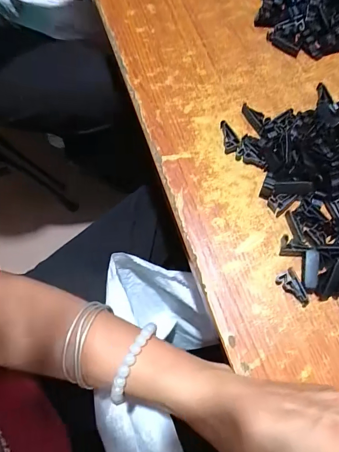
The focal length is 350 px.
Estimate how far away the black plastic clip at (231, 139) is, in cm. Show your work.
Edges: (224, 120), (229, 154)
Actual size ~ 3.2 cm
Size in the image = sqrt((229 - 224)**2 + (154 - 120)**2) = 34 px
Distance from the camera = focal length * actual size / size in the image = 350 * 3.2 / 34 = 32.9 cm
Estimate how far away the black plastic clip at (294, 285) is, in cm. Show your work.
Edges: (282, 272), (304, 307)
Actual size ~ 3.2 cm
Size in the image = sqrt((304 - 282)**2 + (307 - 272)**2) = 41 px
Distance from the camera = focal length * actual size / size in the image = 350 * 3.2 / 41 = 27.3 cm
